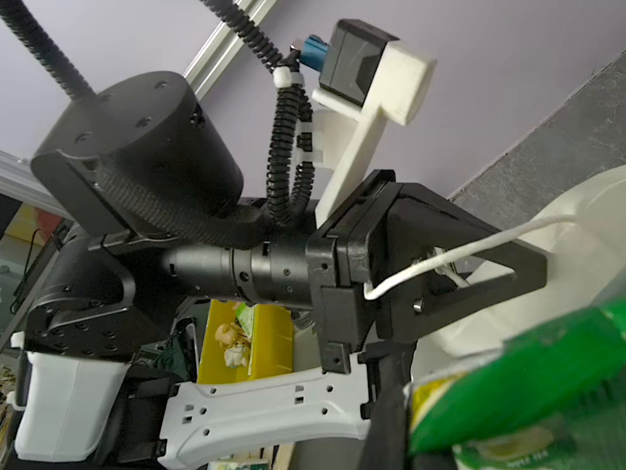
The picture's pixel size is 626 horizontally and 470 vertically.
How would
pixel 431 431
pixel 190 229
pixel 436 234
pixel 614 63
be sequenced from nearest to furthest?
pixel 431 431
pixel 436 234
pixel 190 229
pixel 614 63

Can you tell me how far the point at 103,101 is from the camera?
0.215m

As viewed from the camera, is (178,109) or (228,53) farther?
(228,53)

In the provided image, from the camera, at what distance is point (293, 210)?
0.220 metres

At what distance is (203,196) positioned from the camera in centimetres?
21.4

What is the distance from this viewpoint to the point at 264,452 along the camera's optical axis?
0.746m

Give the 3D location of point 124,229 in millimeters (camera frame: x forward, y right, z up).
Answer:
(235, -89, 5)

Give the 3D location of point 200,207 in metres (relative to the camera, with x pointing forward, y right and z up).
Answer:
(0.214, -0.050, 0.014)

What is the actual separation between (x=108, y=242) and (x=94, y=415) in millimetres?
169

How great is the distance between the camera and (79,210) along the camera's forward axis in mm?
224

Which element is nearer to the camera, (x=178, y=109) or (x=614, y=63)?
(x=178, y=109)

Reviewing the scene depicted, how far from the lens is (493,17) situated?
1.543ft

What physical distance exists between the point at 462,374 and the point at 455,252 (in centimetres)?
10.5

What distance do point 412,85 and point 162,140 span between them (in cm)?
10.8

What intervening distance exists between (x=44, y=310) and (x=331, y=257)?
160 mm

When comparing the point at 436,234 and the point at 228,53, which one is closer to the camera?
the point at 436,234

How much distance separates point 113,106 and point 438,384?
0.188 m

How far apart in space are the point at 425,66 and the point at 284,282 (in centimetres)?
12.1

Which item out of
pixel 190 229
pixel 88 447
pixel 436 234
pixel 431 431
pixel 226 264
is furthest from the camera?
pixel 88 447

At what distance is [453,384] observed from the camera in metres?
0.077

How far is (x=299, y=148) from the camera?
0.682 feet

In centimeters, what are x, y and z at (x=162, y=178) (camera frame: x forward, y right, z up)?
(19.7, -6.2, 2.4)

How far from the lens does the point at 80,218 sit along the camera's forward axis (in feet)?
0.750
